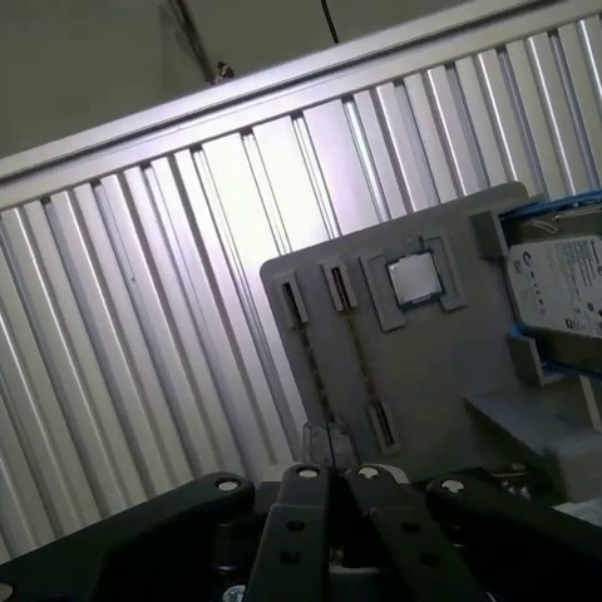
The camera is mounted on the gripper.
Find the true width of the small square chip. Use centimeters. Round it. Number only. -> 3
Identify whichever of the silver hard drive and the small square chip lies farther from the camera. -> small square chip
